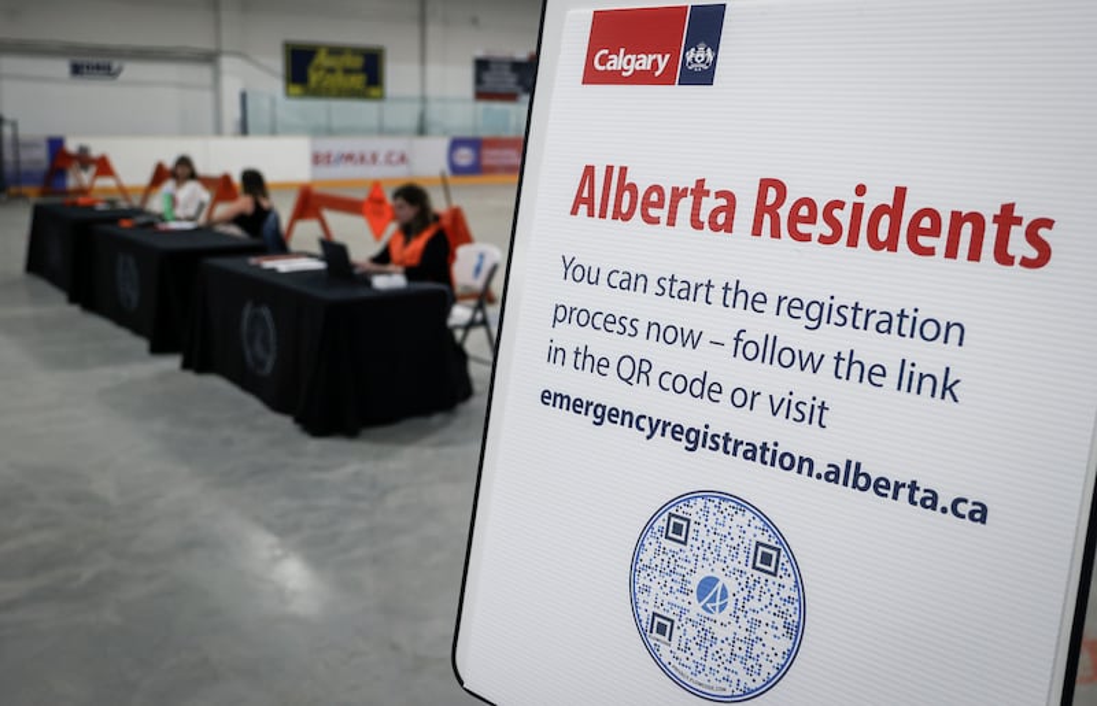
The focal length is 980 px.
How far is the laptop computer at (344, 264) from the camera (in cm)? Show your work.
Edges: (322, 237), (353, 283)
Actual size ≈ 27.3 cm
Size in the image = √((353 − 322)² + (283 − 237)²) = 55 px
Distance = focal length × actual size ÷ size in the image = 980 × 27.3 ÷ 55 = 486.4 cm
